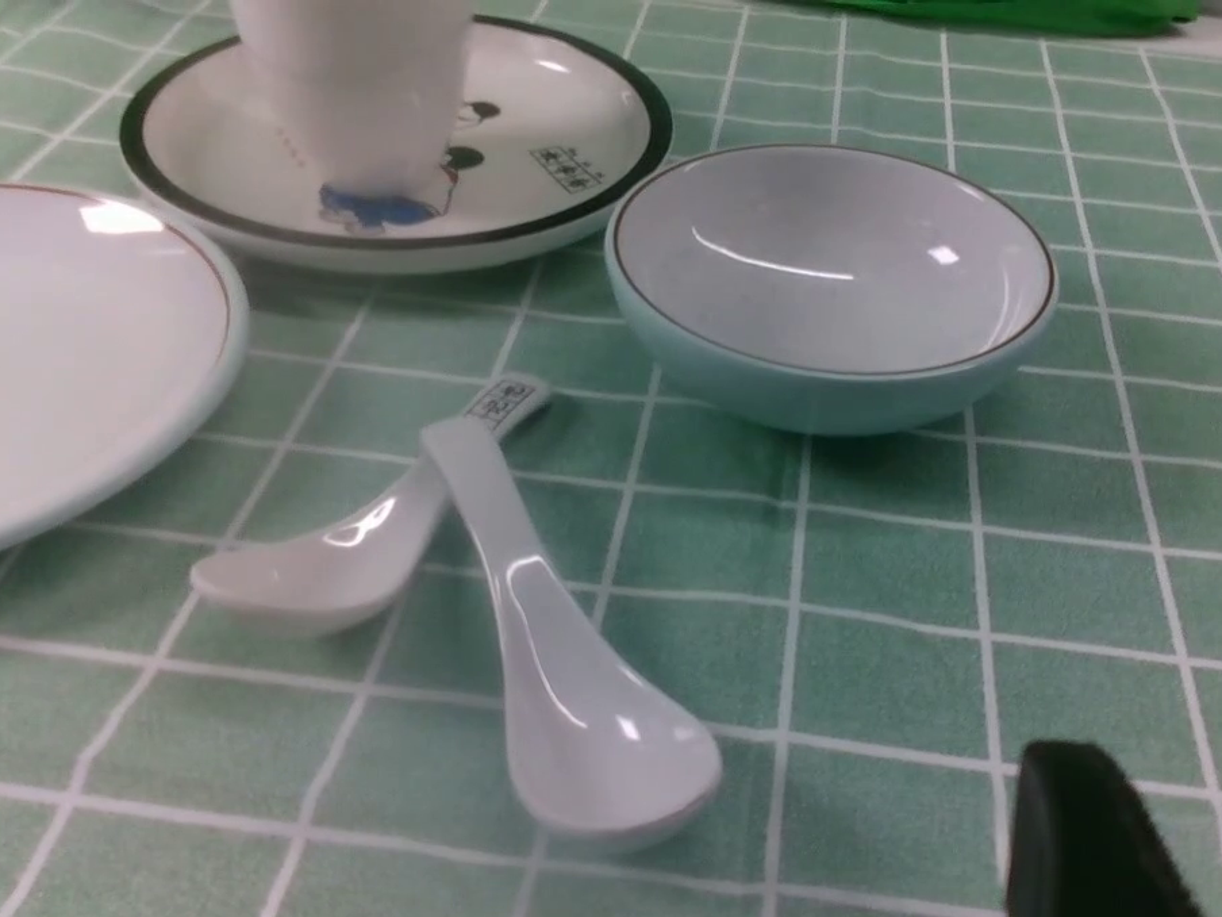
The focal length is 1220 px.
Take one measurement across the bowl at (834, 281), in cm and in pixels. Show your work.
True span ≈ 12.2 cm
Edge pixels: (614, 290), (1056, 290)
Apparent span = 1056 - 614 = 442 px
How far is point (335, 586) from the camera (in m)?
0.278
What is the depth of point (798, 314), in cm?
40.4
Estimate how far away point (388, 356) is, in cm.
37.1
